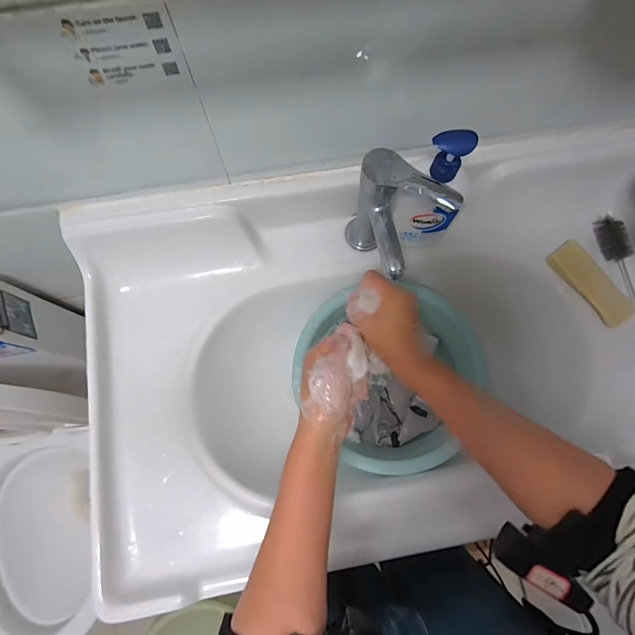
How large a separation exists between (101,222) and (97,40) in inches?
9.49

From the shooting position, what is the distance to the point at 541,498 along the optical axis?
0.300m

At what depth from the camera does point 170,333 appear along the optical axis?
1.708 feet

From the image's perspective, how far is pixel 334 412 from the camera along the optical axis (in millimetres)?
335

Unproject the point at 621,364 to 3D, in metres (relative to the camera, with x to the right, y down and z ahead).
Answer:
(0.425, 0.066, 0.526)

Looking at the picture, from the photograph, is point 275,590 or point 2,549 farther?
point 2,549

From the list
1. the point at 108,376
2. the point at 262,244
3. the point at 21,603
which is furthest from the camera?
the point at 21,603

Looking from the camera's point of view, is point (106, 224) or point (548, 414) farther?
point (548, 414)

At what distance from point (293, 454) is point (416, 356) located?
15.0 centimetres

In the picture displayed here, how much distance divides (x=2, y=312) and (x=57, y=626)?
712mm

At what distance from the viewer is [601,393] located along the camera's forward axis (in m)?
0.535

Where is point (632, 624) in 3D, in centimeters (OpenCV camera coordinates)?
(20.6, 20.2, 24.7)

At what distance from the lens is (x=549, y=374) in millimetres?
580

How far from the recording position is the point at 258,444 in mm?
526

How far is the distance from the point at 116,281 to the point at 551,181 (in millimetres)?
628

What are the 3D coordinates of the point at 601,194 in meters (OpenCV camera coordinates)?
(0.420, -0.182, 0.555)

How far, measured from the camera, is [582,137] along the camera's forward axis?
1.688 ft

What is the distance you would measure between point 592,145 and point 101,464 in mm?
774

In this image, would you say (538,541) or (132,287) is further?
(132,287)

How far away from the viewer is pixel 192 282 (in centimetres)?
53.3

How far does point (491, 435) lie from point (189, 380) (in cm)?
37.7

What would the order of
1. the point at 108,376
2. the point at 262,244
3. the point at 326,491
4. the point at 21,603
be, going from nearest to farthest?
the point at 326,491 → the point at 108,376 → the point at 262,244 → the point at 21,603

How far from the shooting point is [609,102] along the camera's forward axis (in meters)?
0.494
